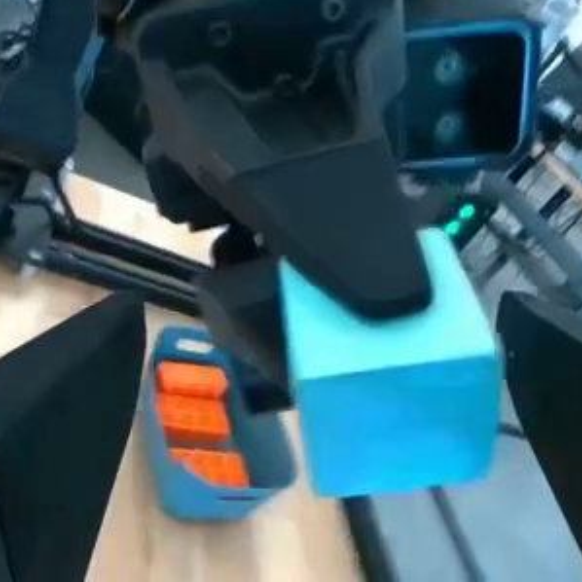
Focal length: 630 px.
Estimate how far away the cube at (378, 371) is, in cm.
9.5
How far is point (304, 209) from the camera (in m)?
0.116
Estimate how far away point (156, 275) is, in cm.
67.7
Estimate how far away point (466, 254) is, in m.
4.161
